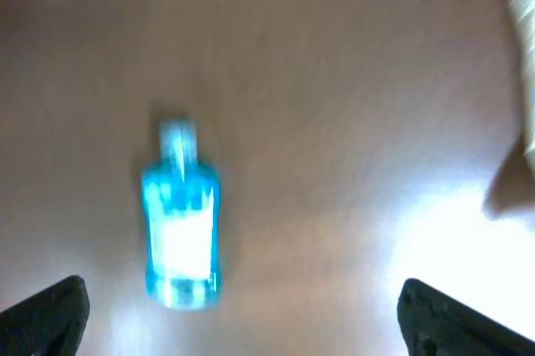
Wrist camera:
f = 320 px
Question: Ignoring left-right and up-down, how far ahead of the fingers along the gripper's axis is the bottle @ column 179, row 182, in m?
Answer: around 0.204 metres

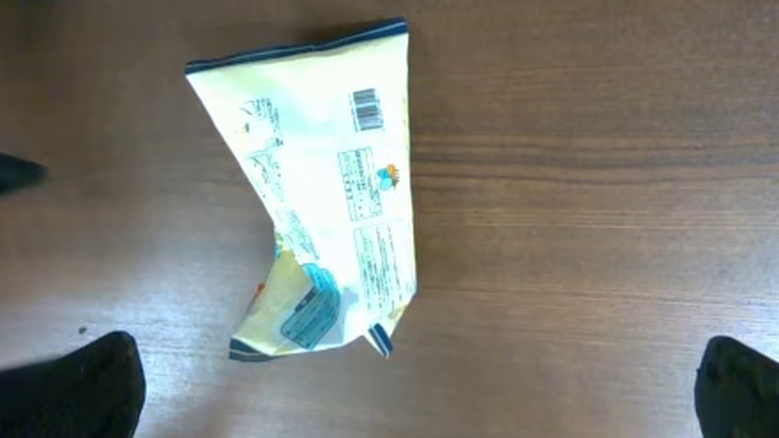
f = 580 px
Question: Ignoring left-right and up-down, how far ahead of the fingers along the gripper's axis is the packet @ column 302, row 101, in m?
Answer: around 0.257 metres

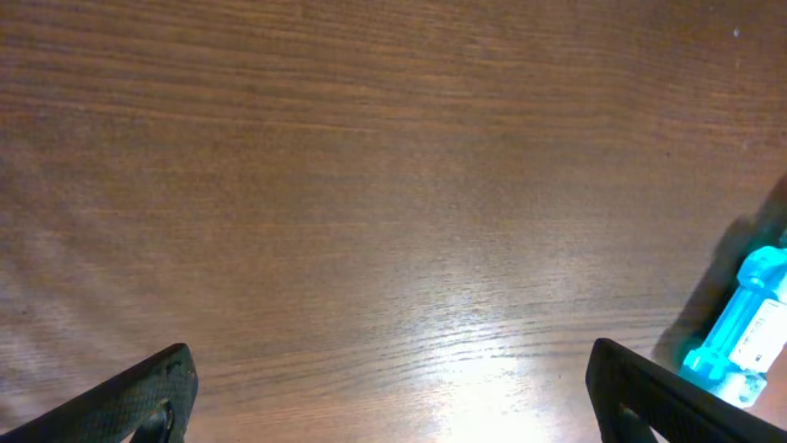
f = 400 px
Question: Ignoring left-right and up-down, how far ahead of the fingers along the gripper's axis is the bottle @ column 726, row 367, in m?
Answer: around 0.168 metres

